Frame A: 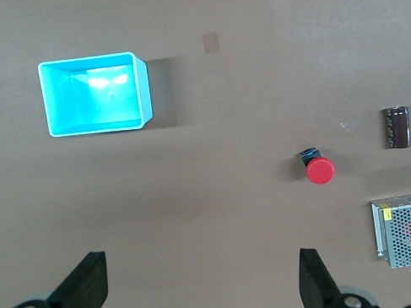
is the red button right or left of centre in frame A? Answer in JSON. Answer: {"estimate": "right"}
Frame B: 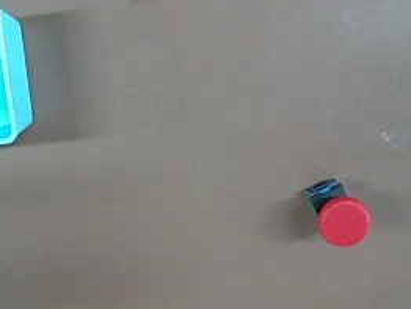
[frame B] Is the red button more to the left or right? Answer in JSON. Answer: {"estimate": "right"}
